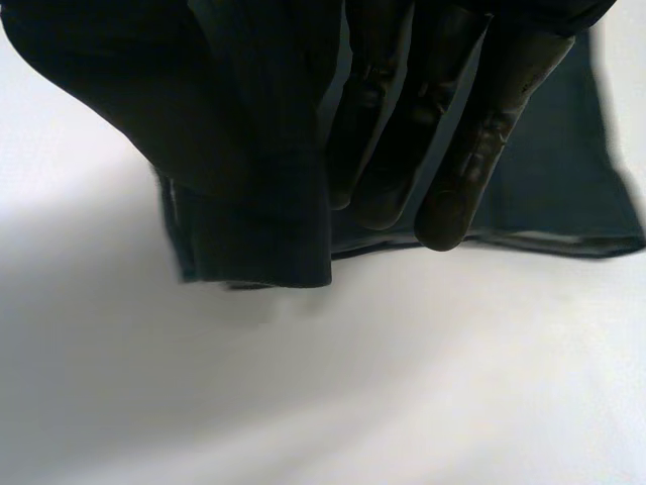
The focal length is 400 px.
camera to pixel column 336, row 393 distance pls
23.6cm
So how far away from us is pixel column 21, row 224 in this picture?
23.6cm
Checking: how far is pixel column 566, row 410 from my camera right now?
26.1cm
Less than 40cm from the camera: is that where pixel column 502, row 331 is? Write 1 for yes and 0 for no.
1
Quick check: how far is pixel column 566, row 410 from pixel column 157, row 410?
25.8cm
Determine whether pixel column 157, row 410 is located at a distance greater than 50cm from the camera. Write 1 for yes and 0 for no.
0
